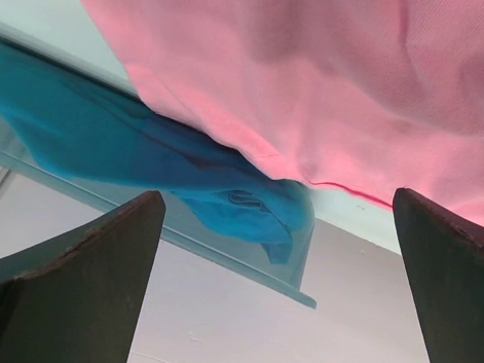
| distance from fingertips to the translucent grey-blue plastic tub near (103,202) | 14.6 centimetres |
